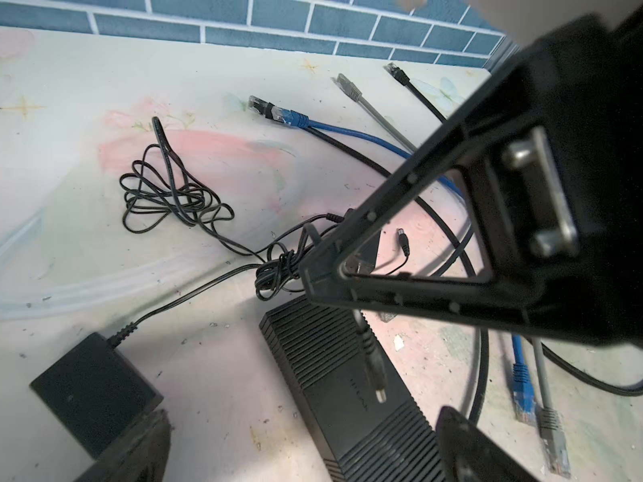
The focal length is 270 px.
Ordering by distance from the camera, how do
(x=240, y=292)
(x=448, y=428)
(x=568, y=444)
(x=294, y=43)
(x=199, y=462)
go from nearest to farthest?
1. (x=448, y=428)
2. (x=199, y=462)
3. (x=240, y=292)
4. (x=568, y=444)
5. (x=294, y=43)

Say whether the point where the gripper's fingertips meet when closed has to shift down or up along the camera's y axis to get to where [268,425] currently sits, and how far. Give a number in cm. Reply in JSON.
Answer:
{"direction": "down", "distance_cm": 5.2}

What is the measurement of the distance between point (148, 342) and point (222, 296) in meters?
0.055

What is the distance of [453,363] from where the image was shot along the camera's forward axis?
0.235m

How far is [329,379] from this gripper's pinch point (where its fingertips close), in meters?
0.081

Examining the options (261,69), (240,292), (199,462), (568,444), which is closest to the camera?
(199,462)

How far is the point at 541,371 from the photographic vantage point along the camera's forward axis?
0.811 ft

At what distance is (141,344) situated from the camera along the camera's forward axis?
16.3 cm

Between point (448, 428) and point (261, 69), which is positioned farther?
point (261, 69)

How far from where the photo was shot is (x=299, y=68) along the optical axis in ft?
1.330

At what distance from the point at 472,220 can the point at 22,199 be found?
0.942ft

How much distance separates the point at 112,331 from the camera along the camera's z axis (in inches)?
6.35

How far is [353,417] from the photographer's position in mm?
159

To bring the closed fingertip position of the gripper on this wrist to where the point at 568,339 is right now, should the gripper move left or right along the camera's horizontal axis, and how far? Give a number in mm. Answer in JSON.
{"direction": "right", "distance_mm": 65}

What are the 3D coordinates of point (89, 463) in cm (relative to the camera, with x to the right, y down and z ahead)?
(-12.5, 11.2, 12.7)

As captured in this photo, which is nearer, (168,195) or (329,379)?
(329,379)

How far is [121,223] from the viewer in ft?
0.659

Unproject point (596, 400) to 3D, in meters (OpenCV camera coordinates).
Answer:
(0.263, 0.143, 0.269)

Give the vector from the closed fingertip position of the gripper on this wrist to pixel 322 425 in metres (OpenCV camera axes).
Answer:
(0.009, 0.042, 0.061)

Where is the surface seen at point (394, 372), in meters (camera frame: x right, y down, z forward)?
(0.049, 0.085, 0.183)

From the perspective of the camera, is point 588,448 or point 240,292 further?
point 588,448

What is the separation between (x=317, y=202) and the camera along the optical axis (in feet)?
0.924

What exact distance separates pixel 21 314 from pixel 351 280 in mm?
207

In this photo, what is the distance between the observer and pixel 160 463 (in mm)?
77

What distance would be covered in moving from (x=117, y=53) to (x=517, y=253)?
41.0 centimetres

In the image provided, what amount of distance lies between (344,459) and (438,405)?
0.102 metres

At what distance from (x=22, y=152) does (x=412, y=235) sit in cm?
35.7
